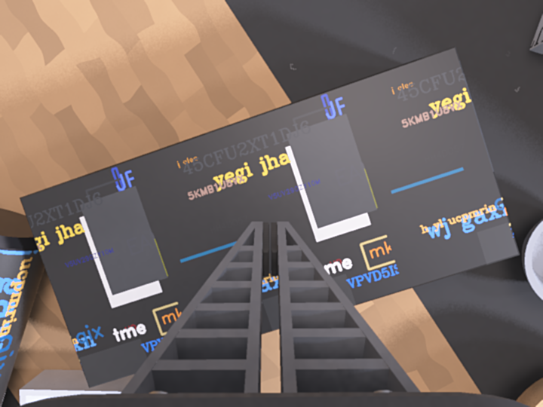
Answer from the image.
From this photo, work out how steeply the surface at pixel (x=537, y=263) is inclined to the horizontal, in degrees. 0
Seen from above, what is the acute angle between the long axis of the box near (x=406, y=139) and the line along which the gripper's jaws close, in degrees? 18
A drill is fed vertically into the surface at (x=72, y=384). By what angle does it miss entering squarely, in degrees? 90
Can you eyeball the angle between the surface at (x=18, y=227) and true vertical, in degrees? 0
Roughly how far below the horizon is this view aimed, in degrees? 85
